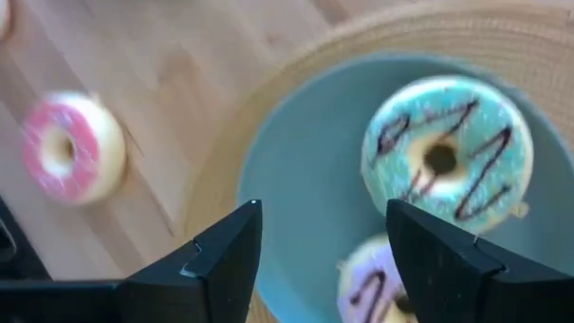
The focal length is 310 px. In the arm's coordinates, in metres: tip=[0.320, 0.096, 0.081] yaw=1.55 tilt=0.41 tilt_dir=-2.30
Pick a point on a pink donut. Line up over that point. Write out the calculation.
Pink donut: at (72, 148)
Spot straight below the gripper: (361, 183)
Offset right in the picture ≈ -0.208 m
Offset up in the picture ≈ 0.019 m
Picture right, in the arm's axes = (cos(yaw), sin(yaw)) = (cos(1.55), sin(1.55)) = (0.021, 1.000)
Picture up, in the arm's axes = (-sin(yaw), cos(yaw)) = (-1.000, 0.021)
Move = offset right × picture right + offset up × picture up = -0.208 × (0.021, 1.000) + 0.019 × (-1.000, 0.021) = (-0.023, -0.208) m
New position = tip + move = (0.320, 0.096) + (-0.023, -0.208) = (0.297, -0.112) m
Distance to move = √((-0.023)² + (-0.208)²) = 0.209 m
Lined up to begin with (within 0.02 m)? 0.209 ≥ 0.02, so no
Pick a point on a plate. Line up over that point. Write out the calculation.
Plate: at (304, 184)
Spot straight below the gripper: (361, 183)
Offset right in the picture ≈ -0.036 m
Offset up in the picture ≈ -0.003 m
Picture right, in the arm's axes = (cos(yaw), sin(yaw)) = (cos(1.55), sin(1.55)) = (0.021, 1.000)
Picture up, in the arm's axes = (-sin(yaw), cos(yaw)) = (-1.000, 0.021)
Move = offset right × picture right + offset up × picture up = -0.036 × (0.021, 1.000) + (-0.003) × (-1.000, 0.021) = (0.002, -0.036) m
New position = tip + move = (0.320, 0.096) + (0.002, -0.036) = (0.322, 0.060) m
Distance to move = √(0.002² + (-0.036)²) = 0.036 m
Lined up to begin with (within 0.02 m)? 0.036 ≥ 0.02, so no
